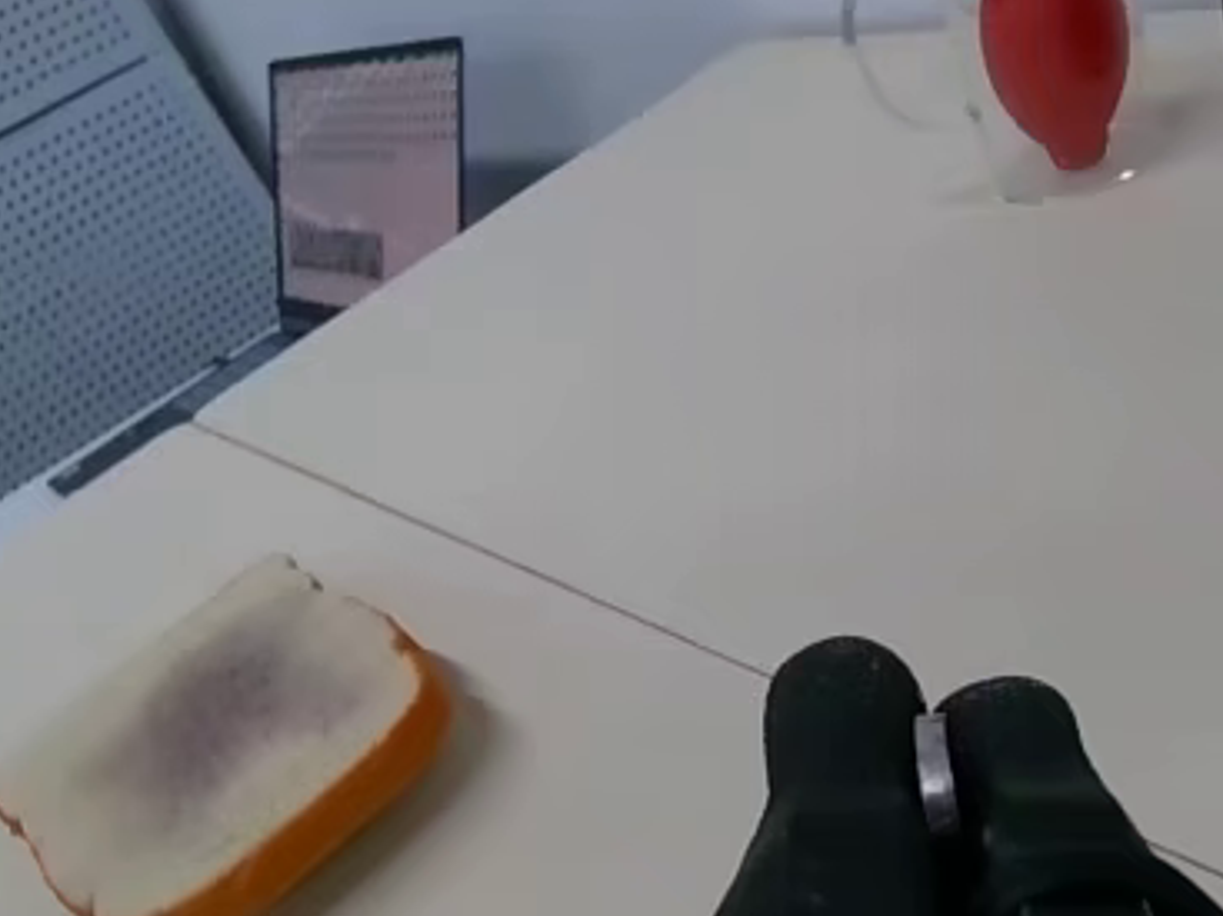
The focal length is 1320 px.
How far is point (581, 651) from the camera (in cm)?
35.2
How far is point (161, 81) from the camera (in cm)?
135.6
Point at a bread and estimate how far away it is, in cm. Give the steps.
Location: (221, 764)
Edges: (58, 897), (393, 623)
Size in the image = sqrt((393 - 58)**2 + (897 - 623)**2) = 433 px
Actual size ~ 10.2 cm
Depth = focal length * actual size / size in the image = 1320 * 10.2 / 433 = 31.1 cm
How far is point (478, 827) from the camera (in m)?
0.311
